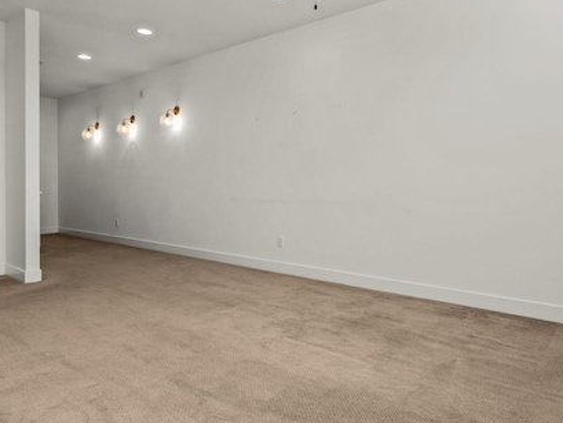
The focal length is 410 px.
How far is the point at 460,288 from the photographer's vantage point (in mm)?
3610

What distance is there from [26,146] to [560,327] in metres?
5.45

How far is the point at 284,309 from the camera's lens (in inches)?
142

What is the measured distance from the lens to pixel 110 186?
791 centimetres

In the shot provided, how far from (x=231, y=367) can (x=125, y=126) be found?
591 centimetres

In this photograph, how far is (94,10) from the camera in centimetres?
465

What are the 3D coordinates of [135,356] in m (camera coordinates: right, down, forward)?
(-0.89, 0.89, 2.71)

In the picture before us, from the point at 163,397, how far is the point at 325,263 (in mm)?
2741

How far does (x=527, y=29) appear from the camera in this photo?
3.12 metres

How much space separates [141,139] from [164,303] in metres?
4.13

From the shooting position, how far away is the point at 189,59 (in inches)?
250

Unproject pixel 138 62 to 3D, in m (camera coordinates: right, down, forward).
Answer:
(-2.20, -2.33, 6.56)

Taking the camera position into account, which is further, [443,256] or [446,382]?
[443,256]

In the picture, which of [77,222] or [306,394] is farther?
[77,222]

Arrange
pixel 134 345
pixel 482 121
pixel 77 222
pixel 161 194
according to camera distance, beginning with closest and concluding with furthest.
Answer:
1. pixel 134 345
2. pixel 482 121
3. pixel 161 194
4. pixel 77 222

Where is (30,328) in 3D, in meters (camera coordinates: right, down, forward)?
(-1.82, 0.85, 3.29)

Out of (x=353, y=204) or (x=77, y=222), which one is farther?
(x=77, y=222)

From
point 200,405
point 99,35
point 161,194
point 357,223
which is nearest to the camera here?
point 200,405

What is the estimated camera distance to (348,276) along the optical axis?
4.42m

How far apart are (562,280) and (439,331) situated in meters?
1.11

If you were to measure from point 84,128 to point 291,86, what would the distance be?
17.7 feet

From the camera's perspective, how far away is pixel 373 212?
420 cm

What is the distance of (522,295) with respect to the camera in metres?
3.26
